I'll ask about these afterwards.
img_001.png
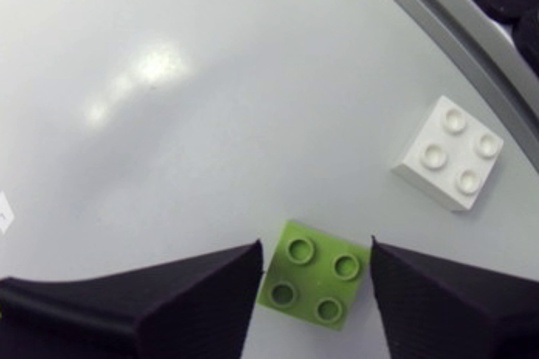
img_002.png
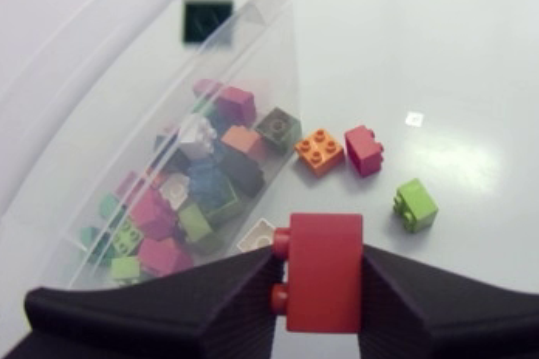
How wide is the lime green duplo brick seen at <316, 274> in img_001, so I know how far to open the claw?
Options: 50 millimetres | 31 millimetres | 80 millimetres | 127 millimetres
31 millimetres
